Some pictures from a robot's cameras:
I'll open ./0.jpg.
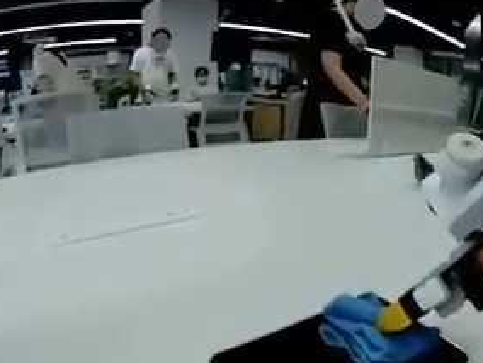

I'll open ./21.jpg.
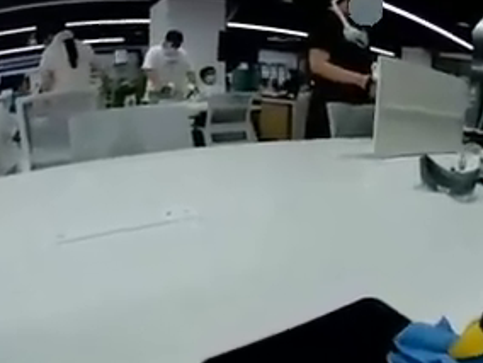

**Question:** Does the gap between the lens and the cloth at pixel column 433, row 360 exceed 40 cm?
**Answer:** no

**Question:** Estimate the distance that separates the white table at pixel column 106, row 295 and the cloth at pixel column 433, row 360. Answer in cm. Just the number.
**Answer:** 38.0

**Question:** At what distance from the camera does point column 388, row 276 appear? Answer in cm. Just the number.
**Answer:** 46.3

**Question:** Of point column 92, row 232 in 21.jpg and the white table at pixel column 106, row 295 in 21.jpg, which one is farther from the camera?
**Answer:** point column 92, row 232 in 21.jpg

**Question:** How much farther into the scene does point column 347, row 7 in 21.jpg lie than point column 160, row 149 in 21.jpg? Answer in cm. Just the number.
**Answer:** 43.7

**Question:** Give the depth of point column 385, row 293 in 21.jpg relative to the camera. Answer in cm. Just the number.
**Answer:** 42.1

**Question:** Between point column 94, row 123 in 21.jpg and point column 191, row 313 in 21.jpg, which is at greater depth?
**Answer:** point column 94, row 123 in 21.jpg

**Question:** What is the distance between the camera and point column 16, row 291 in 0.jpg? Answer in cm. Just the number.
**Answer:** 41.4

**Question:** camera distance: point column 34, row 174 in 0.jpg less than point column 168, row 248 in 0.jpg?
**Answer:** no

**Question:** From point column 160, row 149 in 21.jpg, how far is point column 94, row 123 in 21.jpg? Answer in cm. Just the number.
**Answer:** 26.9

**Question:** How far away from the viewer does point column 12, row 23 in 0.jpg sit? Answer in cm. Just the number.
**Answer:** 425.5

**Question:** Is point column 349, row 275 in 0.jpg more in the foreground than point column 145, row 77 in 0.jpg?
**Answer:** yes

